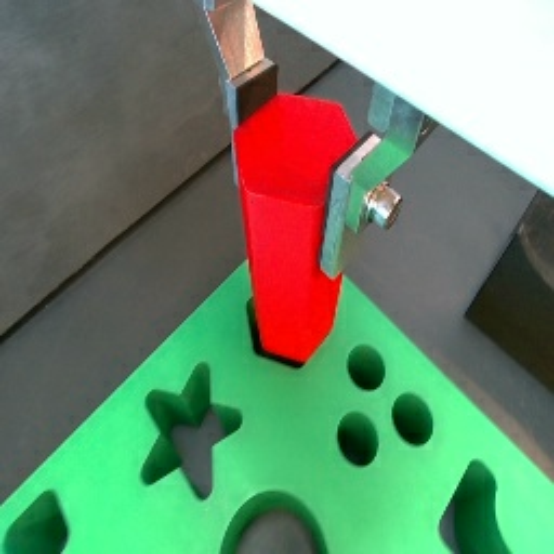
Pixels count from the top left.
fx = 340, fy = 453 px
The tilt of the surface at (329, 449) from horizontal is 1°.
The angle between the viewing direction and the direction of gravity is 35°.
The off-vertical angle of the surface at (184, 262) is 90°.
